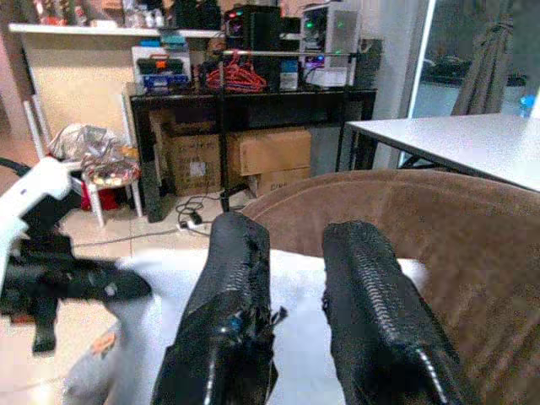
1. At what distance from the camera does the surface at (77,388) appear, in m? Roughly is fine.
The depth is 0.61 metres.
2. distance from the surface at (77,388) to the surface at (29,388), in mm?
I'd say 553 millimetres.
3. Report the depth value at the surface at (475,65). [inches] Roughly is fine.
It's about 61 inches away.
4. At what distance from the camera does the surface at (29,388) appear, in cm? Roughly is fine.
The camera is 99 centimetres from the surface at (29,388).
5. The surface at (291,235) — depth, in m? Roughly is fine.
It's roughly 0.67 metres from the lens.
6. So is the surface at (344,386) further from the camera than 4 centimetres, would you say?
Yep
